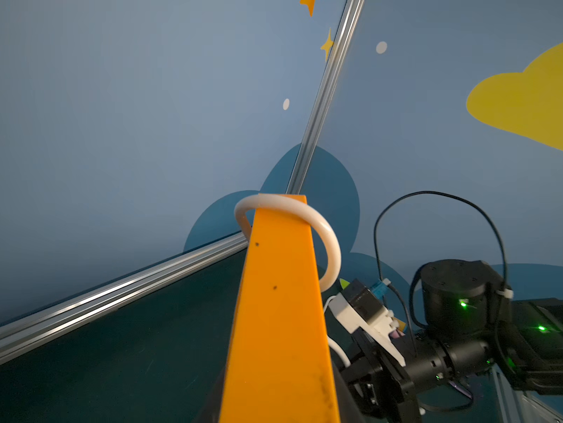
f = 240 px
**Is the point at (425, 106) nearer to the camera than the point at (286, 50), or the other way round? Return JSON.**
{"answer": "point at (286, 50)"}

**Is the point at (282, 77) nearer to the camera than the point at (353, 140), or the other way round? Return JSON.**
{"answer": "point at (282, 77)"}

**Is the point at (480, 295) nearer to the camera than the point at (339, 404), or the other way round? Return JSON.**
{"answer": "point at (339, 404)"}

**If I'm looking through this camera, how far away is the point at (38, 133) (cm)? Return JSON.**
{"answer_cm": 25.4}

